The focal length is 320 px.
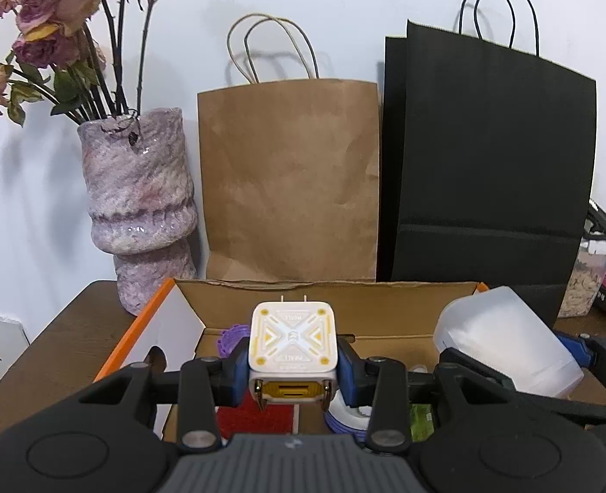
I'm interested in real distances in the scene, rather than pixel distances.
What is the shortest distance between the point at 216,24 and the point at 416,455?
1.433ft

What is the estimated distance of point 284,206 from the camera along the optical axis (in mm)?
340

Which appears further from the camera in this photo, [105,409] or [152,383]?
[152,383]

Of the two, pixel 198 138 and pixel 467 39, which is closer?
pixel 467 39

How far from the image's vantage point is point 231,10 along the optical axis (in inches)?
12.39

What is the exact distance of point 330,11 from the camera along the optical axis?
31.3 cm

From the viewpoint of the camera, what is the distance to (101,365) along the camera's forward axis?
10.79 inches

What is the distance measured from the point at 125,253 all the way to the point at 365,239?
0.26 m

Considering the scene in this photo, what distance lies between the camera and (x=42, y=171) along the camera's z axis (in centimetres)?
40.1

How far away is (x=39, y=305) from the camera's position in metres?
0.51

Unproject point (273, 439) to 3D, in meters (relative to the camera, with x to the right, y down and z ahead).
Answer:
(-0.006, 0.039, 0.058)

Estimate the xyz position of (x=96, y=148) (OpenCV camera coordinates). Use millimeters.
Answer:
(-203, -100, 263)

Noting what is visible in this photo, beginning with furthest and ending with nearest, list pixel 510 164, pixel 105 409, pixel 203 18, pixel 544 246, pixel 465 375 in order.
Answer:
pixel 203 18 → pixel 544 246 → pixel 510 164 → pixel 465 375 → pixel 105 409

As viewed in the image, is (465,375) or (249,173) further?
(249,173)

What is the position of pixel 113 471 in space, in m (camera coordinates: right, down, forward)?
(-0.035, 0.040, 0.040)

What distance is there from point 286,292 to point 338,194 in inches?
4.43

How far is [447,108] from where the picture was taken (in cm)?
26.0

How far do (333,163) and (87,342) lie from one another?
344 millimetres

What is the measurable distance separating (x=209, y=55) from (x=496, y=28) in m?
0.38

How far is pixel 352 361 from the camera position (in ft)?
0.38

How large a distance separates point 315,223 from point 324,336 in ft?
0.70

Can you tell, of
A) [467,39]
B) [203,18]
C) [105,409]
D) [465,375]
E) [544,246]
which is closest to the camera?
[105,409]

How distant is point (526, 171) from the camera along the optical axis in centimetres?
27.0
